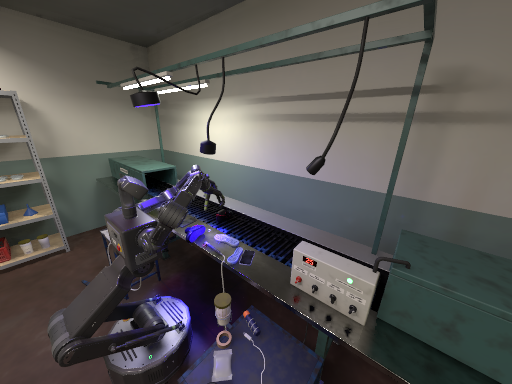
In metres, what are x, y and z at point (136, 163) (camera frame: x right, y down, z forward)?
(-1.561, -0.372, 2.571)

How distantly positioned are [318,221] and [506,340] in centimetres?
124.5

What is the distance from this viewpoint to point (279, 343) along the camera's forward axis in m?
1.006

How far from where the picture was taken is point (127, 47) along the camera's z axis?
2.793 metres

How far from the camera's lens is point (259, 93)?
190.6 cm

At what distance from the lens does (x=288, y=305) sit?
92.5 cm

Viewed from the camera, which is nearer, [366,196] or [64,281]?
[366,196]

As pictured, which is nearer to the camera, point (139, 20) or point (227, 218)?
point (227, 218)

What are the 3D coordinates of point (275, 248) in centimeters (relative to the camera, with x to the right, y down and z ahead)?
(14.7, 42.6, 148.4)

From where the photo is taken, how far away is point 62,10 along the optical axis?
2003 millimetres

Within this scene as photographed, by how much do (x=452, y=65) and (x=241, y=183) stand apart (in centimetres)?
189.1

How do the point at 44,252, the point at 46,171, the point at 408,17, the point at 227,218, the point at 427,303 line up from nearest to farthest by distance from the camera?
the point at 427,303, the point at 408,17, the point at 227,218, the point at 44,252, the point at 46,171

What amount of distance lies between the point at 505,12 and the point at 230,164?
2.165 m

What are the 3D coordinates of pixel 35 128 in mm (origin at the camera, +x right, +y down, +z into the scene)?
(-2584, -744, 2307)

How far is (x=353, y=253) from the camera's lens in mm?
1304

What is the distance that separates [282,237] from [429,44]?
4.393 feet

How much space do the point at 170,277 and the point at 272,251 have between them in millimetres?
1336

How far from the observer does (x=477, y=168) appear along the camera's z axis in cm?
111.4

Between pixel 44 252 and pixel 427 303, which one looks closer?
pixel 427 303

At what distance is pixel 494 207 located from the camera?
3.635 feet

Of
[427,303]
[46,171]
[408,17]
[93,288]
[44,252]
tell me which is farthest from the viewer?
[46,171]

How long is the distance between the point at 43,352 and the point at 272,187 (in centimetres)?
216.2

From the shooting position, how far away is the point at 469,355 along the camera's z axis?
69.0 cm
